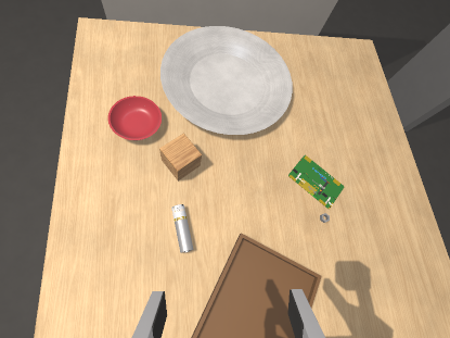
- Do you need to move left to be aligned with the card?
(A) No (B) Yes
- A
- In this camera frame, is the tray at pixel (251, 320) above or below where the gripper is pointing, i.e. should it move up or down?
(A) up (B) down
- B
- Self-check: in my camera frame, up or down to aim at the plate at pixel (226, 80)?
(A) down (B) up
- B
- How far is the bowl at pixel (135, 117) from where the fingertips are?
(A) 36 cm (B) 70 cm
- A
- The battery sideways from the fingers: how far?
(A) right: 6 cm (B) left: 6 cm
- B
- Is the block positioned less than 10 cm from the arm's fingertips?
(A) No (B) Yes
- A
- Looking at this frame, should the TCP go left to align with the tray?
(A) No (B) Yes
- A
